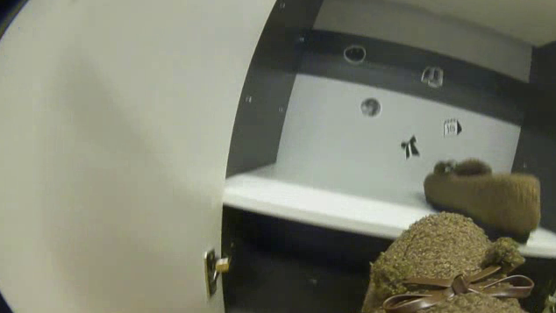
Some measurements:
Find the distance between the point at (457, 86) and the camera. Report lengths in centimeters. 45 centimeters
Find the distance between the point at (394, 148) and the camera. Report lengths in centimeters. 50 centimeters
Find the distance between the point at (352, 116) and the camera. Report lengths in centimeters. 52 centimeters
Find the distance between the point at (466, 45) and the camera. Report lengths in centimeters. 43 centimeters
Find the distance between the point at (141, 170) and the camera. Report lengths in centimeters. 20 centimeters
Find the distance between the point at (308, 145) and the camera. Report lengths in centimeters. 55 centimeters
